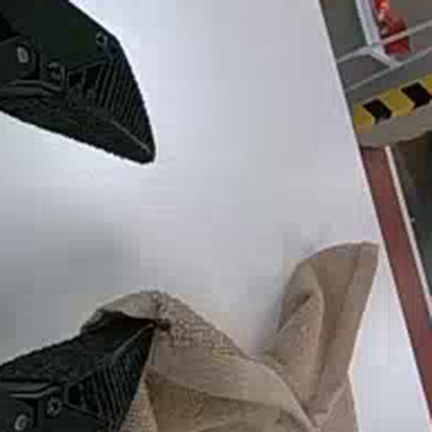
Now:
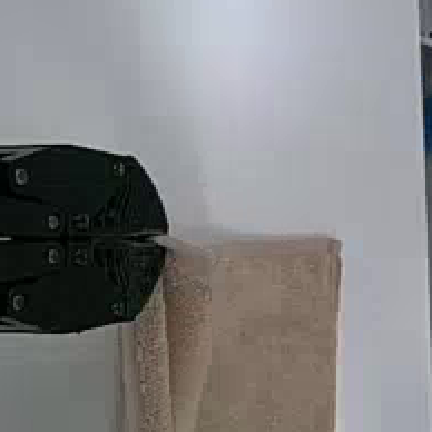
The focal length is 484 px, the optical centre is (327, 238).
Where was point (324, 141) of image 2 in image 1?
[252, 72]
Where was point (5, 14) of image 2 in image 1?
out of view
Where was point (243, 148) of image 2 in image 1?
[169, 57]
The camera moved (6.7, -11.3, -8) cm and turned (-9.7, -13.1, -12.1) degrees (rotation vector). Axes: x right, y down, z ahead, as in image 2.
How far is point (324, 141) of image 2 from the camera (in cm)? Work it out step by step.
In image 1: (252, 72)
Lens distortion: small
With the camera's turn undone = (252, 72) rotated by (9.7, 13.1, 12.1) degrees = (410, -27)
Disparity in y = -27 − 141 = -168 px
Pixels from centre = -27 − 238 = -265 px
Depth = (focal length × move down − pixels from centre × move ahead) / disparity = (484 × (-11.3) − (-265) × (-8)) / (-168) = (-5469.2 − 2120) / (-168) = -7589.2 / (-168) = 45.2 cm
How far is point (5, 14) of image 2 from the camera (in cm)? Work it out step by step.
In image 1: out of view, so can't triangulate
Depth by eye ≈ 26.6 cm
